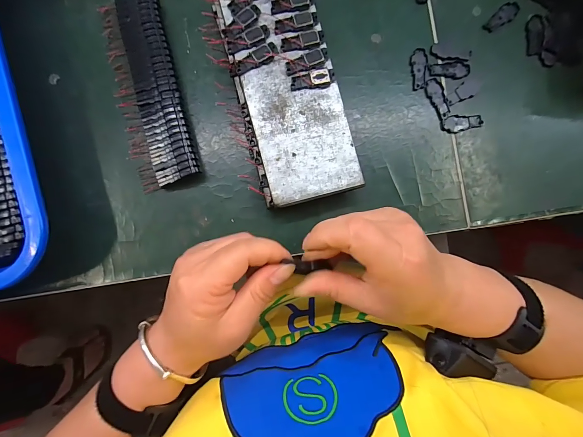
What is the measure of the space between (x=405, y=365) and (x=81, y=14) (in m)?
0.41

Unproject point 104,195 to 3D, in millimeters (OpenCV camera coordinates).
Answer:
(-168, -21, 272)

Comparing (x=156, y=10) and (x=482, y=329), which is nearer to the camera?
(x=482, y=329)

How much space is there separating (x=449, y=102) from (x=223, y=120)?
0.22 m

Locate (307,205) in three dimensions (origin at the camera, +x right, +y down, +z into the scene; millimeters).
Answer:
(15, -12, 281)

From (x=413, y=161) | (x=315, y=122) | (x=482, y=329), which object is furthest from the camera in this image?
(x=413, y=161)

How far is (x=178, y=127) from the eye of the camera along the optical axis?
0.26 metres

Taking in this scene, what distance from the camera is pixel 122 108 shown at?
0.27 metres

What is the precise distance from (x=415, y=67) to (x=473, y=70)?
56 mm

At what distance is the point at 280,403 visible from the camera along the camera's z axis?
20.4 cm

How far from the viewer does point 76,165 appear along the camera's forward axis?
272 millimetres

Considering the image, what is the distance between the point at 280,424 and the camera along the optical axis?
7.60 inches

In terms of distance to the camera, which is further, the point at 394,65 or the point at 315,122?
the point at 394,65

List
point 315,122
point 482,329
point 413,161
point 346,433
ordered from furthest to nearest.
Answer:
1. point 413,161
2. point 315,122
3. point 482,329
4. point 346,433

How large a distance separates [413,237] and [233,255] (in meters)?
0.11

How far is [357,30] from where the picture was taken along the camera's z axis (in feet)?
0.95

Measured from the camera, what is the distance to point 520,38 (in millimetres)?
291

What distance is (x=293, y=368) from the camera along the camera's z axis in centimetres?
22.6

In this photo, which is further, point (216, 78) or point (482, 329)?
point (216, 78)

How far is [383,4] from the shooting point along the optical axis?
29.0 centimetres

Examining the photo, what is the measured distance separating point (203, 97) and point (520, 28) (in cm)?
31.9

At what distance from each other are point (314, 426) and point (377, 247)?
0.416 ft

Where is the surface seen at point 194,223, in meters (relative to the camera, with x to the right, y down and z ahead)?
(-0.088, 0.005, 0.272)
